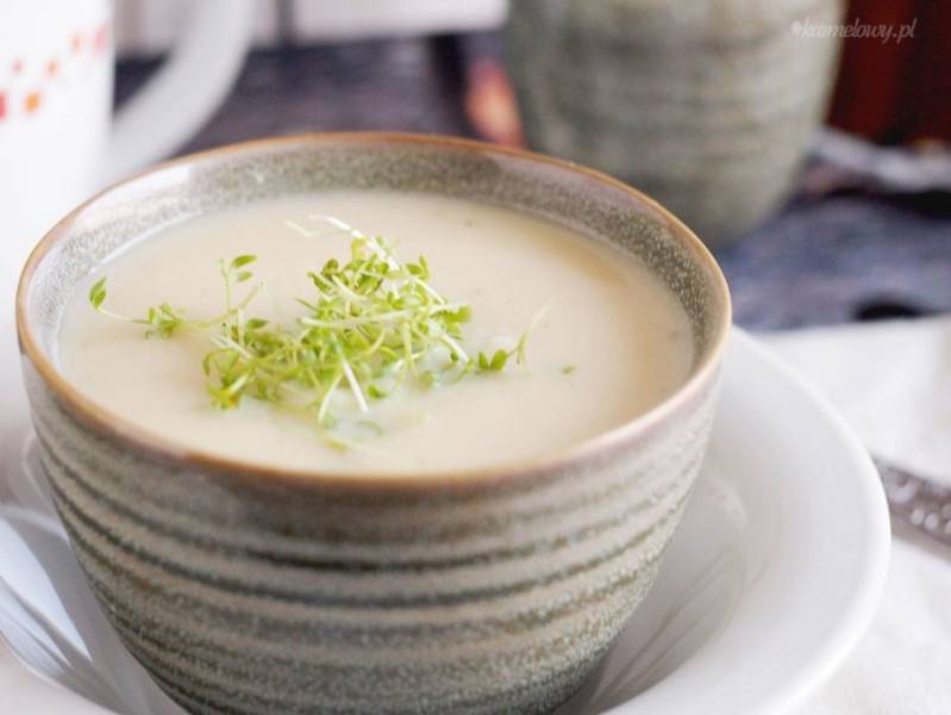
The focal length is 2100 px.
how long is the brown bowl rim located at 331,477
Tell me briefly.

close to 0.113m

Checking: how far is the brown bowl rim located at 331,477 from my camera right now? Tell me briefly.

Looks like 0.325m.

